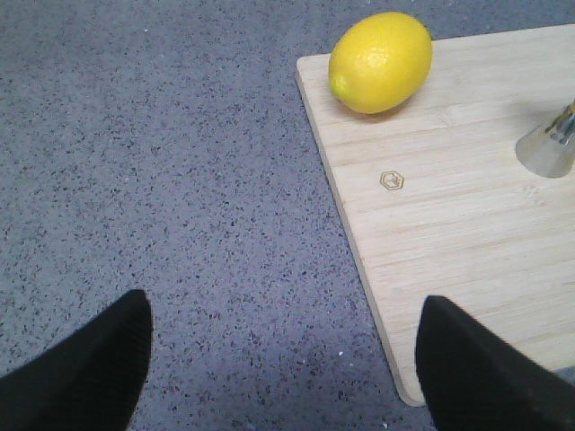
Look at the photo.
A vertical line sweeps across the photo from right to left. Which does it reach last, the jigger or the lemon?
the lemon
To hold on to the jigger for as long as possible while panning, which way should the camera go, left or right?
right
